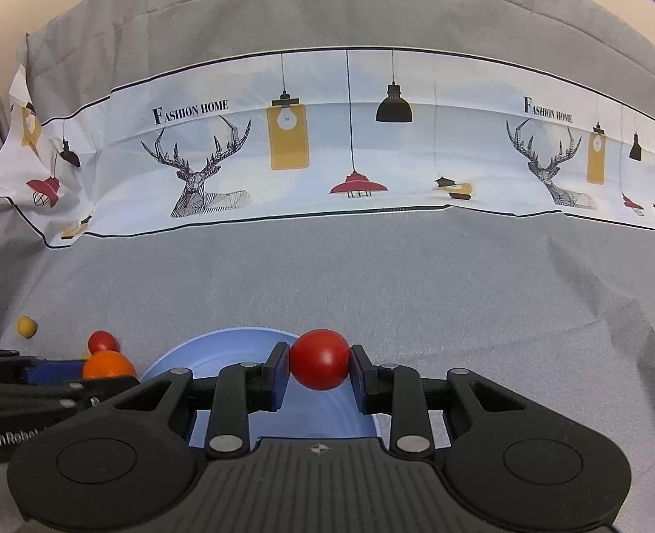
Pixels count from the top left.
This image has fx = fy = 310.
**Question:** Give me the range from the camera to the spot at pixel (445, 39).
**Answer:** ~387 millimeters

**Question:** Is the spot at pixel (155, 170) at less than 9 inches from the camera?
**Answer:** No

